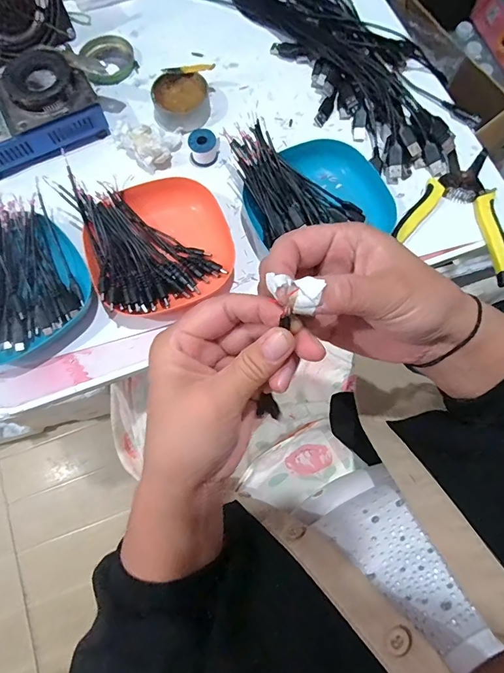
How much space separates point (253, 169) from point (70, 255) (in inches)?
8.01

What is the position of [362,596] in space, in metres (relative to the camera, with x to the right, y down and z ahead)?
(0.058, 0.136, 0.212)

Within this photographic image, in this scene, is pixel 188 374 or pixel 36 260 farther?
pixel 36 260

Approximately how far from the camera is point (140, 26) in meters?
0.506

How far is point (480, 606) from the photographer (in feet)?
0.627

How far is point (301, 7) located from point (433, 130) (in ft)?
0.778

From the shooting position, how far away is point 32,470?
84.6cm

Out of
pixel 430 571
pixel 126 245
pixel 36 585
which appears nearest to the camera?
pixel 430 571

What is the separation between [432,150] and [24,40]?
0.491 metres

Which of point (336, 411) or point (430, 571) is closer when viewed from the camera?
point (430, 571)

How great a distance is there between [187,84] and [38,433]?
2.433 ft

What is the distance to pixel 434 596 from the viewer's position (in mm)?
205

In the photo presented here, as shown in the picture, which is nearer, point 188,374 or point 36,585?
point 188,374

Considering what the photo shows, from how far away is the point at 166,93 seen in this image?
1.508ft

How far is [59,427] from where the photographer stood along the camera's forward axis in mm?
853

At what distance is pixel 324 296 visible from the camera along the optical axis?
0.203 metres

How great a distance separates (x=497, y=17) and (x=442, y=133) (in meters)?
0.642

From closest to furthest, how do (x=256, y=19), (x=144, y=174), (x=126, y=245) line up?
(x=126, y=245) < (x=144, y=174) < (x=256, y=19)

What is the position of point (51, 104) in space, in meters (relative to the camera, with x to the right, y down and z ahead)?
(-0.214, -0.248, 0.431)

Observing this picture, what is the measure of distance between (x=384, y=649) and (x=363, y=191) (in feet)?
1.248

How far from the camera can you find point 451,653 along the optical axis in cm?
18.1

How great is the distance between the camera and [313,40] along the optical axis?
478mm

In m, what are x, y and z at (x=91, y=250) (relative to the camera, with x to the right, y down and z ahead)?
(-0.154, -0.083, 0.388)
